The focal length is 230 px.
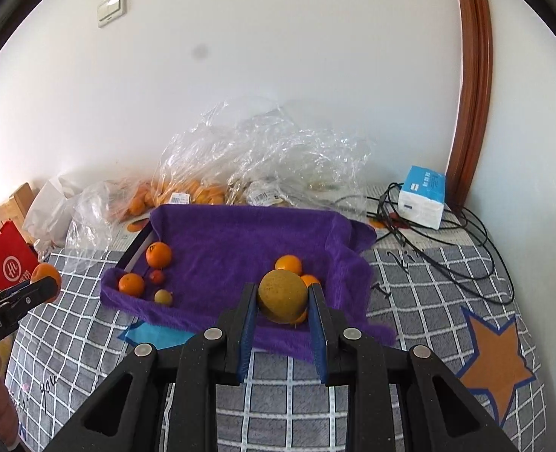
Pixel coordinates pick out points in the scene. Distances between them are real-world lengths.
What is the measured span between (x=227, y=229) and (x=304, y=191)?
0.501 ft

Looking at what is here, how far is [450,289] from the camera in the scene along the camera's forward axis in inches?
10.16

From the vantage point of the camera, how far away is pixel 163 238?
372 millimetres

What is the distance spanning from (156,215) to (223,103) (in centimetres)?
25.8

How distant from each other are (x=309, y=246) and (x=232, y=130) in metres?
0.269

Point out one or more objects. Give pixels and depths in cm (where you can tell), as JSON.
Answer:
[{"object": "small red fruit", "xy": [156, 275], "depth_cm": 29.4}, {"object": "red bag", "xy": [9, 266]}, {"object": "small yellowish fruit", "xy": [163, 296], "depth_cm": 26.6}, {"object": "dull yellow-brown round fruit", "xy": [283, 300], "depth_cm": 10.5}, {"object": "blue-white box", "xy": [423, 196], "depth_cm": 34.3}]

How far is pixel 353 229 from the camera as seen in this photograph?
13.66 inches

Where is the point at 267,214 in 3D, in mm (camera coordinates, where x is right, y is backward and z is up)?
(-17, -374, 18)

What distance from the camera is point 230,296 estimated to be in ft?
0.935

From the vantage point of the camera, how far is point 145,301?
0.243 m

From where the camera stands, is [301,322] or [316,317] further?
[301,322]

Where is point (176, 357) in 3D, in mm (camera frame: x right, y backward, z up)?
(-36, -66, -46)

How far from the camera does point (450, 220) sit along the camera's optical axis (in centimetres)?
38.0

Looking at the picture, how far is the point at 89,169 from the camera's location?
1.671ft

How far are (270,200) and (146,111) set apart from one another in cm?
36.5

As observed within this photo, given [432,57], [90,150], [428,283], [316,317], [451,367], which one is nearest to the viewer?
[316,317]

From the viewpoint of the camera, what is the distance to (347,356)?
68mm

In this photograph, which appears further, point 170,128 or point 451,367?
point 170,128
